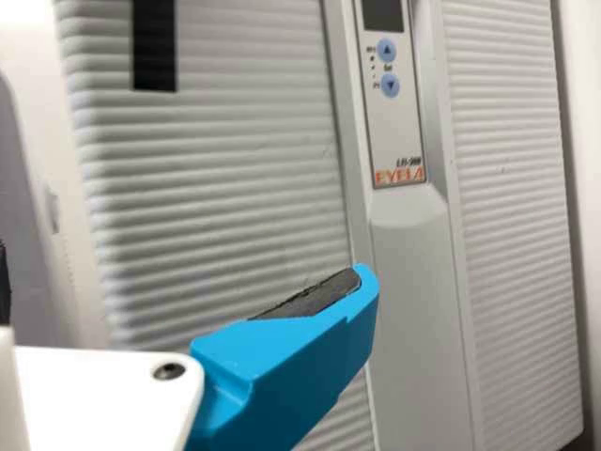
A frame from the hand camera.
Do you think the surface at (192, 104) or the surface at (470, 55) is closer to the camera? The surface at (192, 104) is the nearer one.
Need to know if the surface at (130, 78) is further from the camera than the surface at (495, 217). Nope
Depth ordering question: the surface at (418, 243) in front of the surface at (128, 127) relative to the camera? Nope
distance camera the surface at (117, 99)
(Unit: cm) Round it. About 13 cm.
